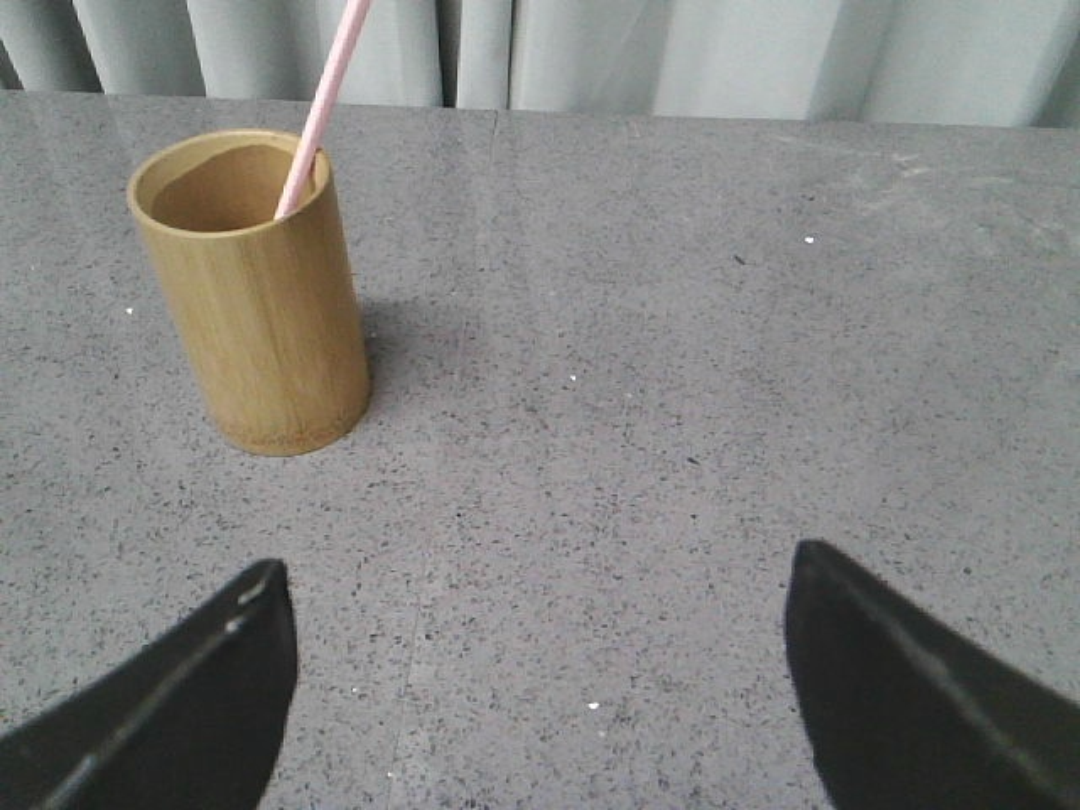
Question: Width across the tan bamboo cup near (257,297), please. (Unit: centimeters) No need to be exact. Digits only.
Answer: 8

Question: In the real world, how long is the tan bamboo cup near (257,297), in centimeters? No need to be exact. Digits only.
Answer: 15

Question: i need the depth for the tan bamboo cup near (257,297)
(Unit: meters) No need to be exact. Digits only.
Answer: 0.33

